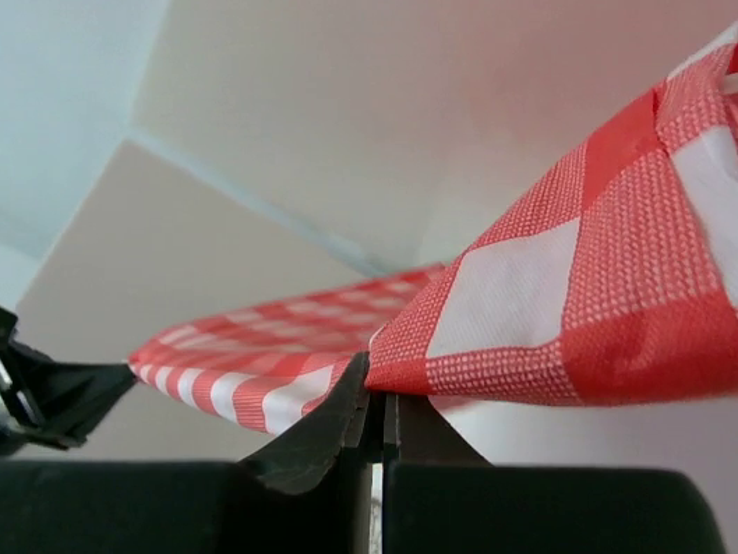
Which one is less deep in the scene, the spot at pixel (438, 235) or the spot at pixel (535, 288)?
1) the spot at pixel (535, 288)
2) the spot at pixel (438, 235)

1) the spot at pixel (535, 288)

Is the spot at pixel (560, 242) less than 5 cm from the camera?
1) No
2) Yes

1) No

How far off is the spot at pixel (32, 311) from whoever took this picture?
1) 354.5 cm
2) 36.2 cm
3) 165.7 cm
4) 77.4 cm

4) 77.4 cm

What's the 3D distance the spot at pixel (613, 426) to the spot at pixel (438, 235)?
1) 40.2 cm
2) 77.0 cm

1) 40.2 cm

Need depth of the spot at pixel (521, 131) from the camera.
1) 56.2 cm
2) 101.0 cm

1) 56.2 cm

